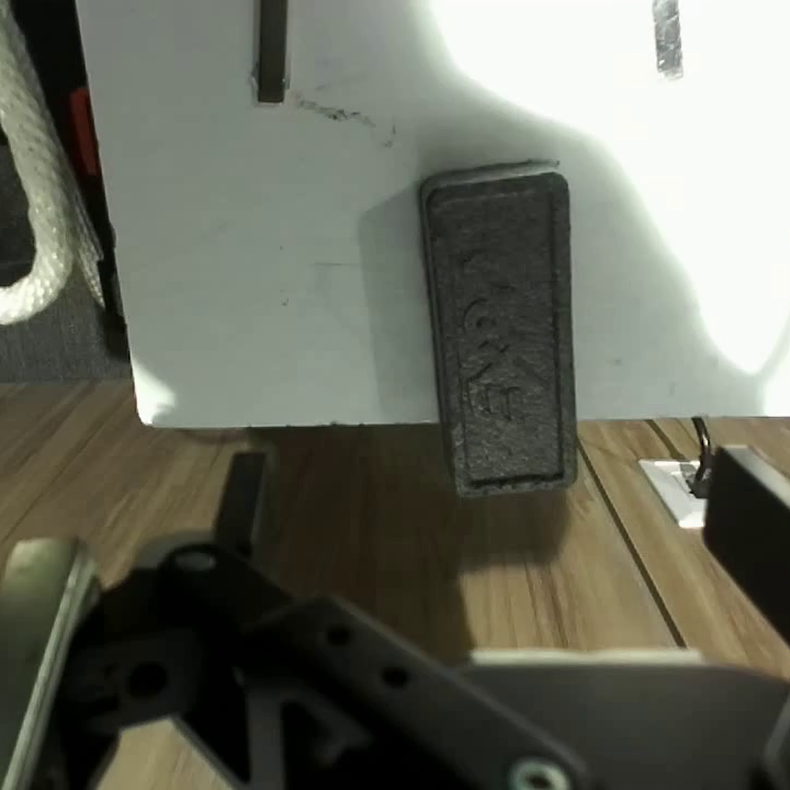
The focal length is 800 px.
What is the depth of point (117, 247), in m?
0.329
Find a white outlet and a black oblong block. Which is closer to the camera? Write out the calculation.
White outlet: at (675, 488), depth ≈ 85.3 cm
Black oblong block: at (499, 329), depth ≈ 30.4 cm
Depths: 30.4 < 85.3
Answer: black oblong block
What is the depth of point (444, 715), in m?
0.077
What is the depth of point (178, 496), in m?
0.915
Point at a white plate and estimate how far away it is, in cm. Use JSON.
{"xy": [262, 273], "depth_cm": 32.6}
